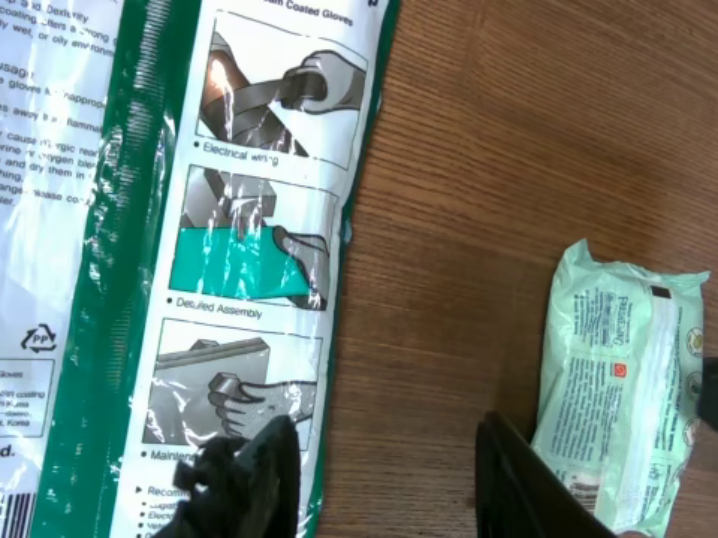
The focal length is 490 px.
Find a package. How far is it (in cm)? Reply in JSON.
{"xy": [246, 91], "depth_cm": 14.9}
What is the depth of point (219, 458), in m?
0.152
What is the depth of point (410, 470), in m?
0.191
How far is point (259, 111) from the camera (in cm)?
15.1
